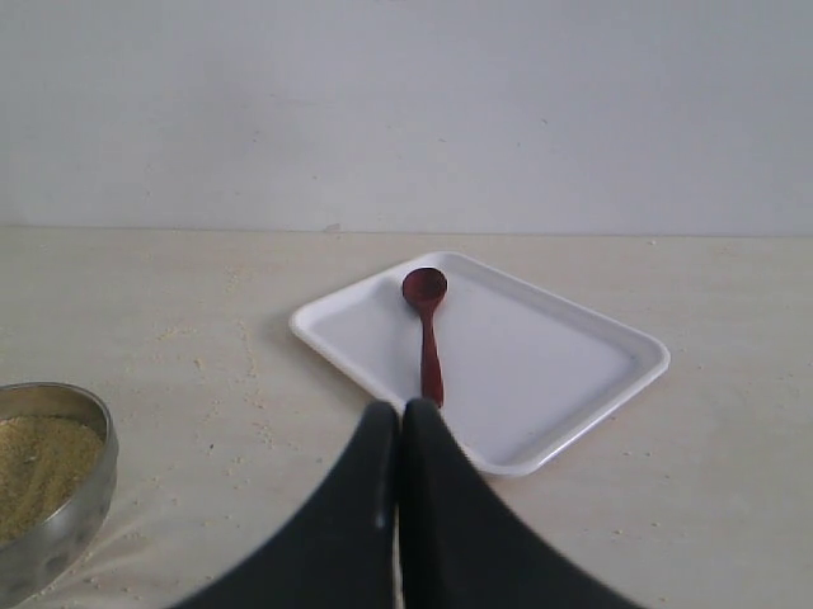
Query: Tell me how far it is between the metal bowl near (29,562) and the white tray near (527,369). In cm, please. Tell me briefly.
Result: Around 32.5 cm, point to point.
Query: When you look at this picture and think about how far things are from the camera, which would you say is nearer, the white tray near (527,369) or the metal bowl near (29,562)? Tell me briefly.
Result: Going with the metal bowl.
